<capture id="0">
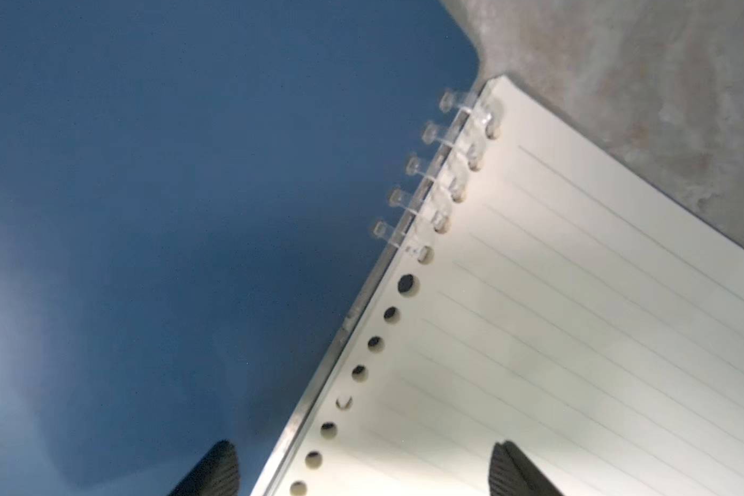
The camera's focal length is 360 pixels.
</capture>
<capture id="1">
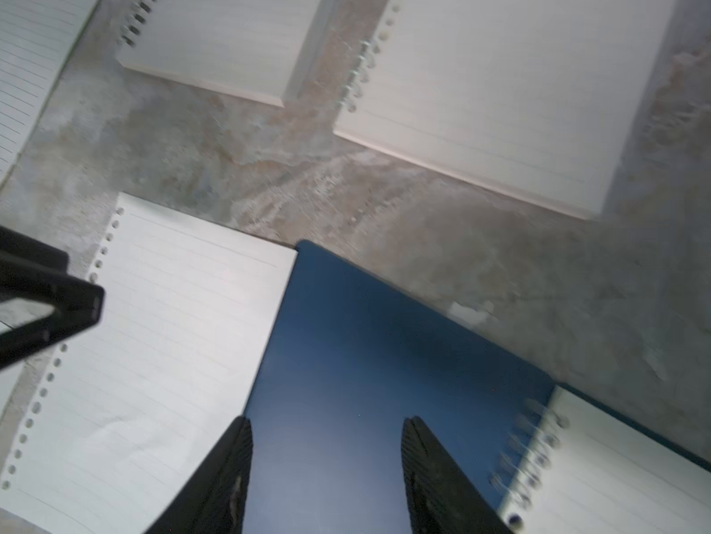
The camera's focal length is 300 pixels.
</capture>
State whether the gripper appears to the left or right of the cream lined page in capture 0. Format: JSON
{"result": "left"}
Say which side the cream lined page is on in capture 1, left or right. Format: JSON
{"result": "left"}
